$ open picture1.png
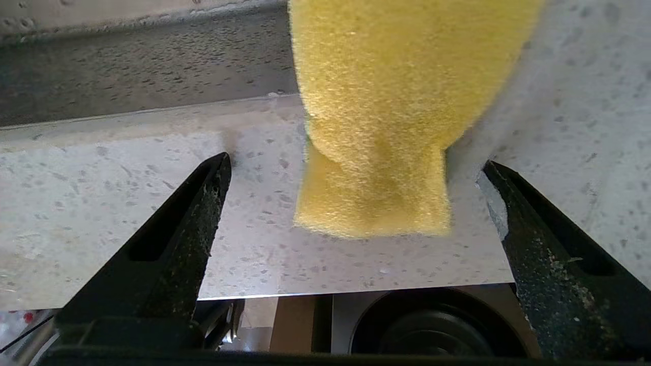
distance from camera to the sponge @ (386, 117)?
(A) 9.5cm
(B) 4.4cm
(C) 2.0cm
A
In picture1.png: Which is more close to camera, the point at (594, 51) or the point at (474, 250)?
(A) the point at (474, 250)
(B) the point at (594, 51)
B
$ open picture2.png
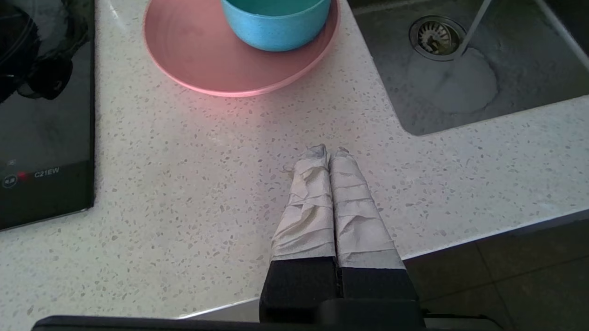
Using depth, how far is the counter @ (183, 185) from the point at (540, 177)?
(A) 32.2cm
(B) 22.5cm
A
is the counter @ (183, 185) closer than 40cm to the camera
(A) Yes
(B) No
A
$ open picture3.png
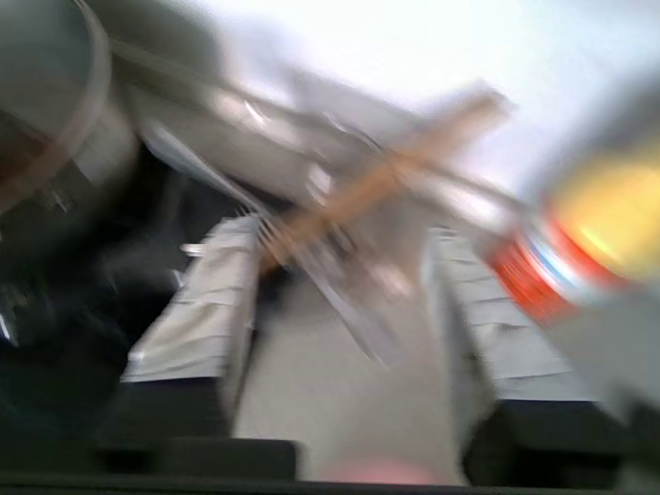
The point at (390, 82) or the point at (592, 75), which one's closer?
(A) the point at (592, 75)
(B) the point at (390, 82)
A
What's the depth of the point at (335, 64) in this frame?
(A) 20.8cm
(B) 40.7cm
B
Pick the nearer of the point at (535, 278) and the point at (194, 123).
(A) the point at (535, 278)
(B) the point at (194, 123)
A
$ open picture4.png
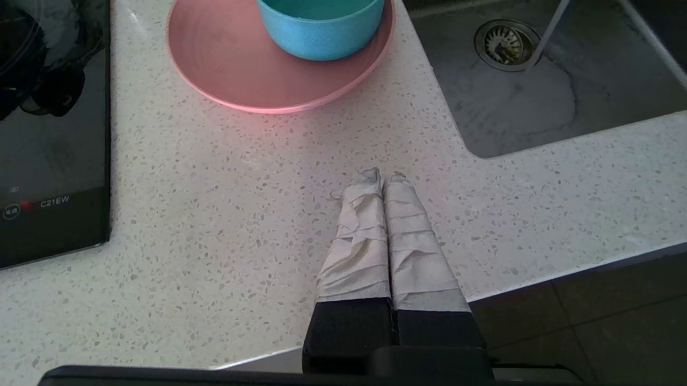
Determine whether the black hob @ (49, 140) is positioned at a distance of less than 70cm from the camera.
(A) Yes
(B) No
A
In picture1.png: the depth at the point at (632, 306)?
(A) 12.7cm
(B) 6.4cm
B
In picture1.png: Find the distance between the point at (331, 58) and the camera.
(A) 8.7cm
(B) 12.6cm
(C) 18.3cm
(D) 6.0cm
A
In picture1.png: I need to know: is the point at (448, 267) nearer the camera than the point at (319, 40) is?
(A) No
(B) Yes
A
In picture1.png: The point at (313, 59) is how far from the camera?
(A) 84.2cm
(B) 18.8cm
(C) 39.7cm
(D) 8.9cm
D
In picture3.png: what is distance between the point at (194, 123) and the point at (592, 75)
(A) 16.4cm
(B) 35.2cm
B
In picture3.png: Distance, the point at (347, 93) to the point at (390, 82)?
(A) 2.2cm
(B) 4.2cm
B
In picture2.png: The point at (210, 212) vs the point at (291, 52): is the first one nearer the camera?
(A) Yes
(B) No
A
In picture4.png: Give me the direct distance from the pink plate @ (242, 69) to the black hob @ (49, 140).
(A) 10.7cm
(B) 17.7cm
B
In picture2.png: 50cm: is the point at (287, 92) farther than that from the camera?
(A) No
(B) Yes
A
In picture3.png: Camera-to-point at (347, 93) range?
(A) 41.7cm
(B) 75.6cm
A
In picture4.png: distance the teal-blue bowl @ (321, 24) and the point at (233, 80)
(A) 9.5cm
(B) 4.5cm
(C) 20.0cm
A
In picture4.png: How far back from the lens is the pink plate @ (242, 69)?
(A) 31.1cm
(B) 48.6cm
A
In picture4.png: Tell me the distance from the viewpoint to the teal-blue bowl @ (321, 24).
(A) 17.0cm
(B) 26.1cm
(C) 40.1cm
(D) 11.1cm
B
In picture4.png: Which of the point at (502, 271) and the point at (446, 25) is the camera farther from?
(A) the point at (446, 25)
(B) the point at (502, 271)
A
